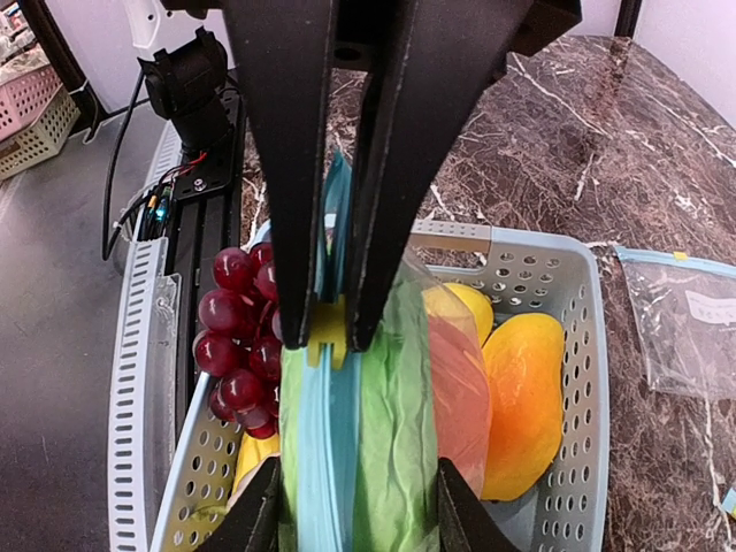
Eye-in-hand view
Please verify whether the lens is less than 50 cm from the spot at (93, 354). yes
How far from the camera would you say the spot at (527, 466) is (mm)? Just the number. 183
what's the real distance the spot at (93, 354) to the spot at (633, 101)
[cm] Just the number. 70.7
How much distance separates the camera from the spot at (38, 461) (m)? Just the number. 0.252
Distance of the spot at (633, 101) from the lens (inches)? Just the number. 16.3
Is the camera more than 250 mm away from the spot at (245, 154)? yes
